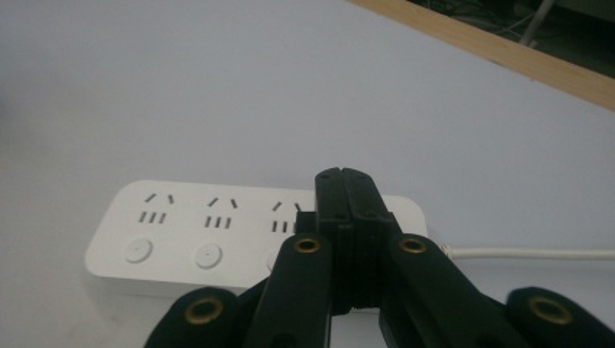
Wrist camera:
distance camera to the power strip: 19.2 centimetres
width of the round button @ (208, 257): 1.4 centimetres
